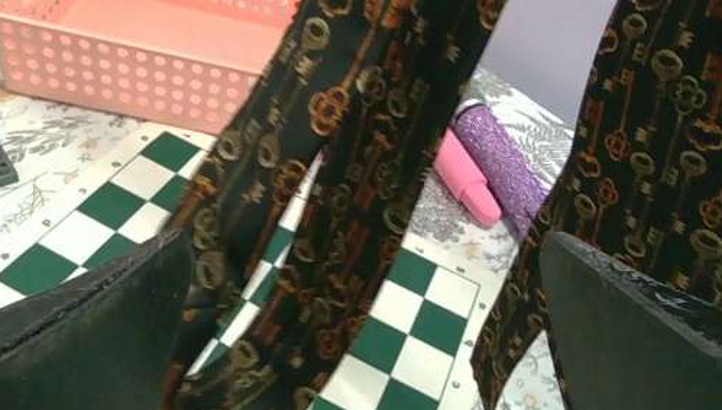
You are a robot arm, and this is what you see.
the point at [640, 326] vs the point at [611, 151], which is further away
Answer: point at [611, 151]
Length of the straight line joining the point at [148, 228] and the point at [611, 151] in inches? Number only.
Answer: 13.8
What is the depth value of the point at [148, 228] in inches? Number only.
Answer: 18.3
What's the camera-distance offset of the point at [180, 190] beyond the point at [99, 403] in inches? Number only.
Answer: 15.6
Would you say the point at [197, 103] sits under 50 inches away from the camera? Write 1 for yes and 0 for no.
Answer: 1
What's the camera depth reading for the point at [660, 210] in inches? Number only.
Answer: 8.3
